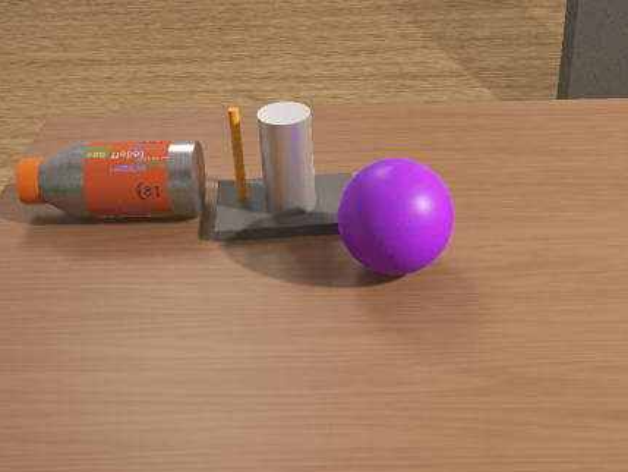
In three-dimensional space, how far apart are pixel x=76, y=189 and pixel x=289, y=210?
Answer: 133 mm
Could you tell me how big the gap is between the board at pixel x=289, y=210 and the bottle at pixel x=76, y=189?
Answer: 8 mm
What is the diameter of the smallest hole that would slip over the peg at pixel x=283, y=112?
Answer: 32 mm
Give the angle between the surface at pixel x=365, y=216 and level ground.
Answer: 63 deg
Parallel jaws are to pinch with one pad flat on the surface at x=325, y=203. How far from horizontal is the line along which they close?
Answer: 90 deg
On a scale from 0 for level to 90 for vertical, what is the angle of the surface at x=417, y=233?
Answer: 77 deg
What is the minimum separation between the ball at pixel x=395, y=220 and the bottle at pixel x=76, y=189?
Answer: 99 mm
